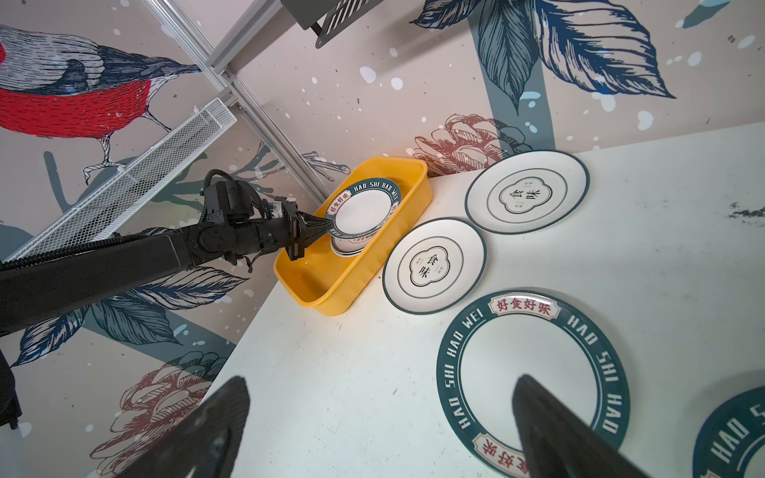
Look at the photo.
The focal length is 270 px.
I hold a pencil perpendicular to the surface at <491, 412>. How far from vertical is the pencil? about 7°
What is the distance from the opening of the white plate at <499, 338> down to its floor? about 1.3 cm
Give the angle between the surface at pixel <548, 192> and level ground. about 2°
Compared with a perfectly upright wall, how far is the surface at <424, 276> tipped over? about 88°
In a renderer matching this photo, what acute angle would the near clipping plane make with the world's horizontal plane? about 53°
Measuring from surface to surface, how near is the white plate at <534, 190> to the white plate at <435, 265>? about 1.3 cm
